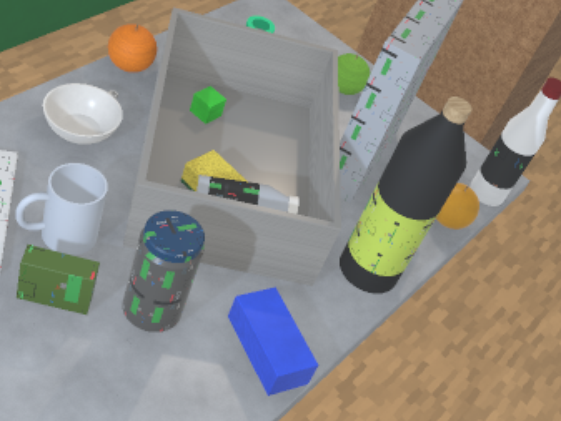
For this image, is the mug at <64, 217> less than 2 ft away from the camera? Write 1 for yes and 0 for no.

0

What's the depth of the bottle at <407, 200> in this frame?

3.7 ft

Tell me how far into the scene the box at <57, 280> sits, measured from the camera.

3.5 ft

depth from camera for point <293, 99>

4.8 ft

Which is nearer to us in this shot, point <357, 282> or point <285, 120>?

Point <357, 282>

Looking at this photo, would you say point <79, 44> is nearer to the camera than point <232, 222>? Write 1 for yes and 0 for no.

0

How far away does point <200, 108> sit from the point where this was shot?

4.5 ft

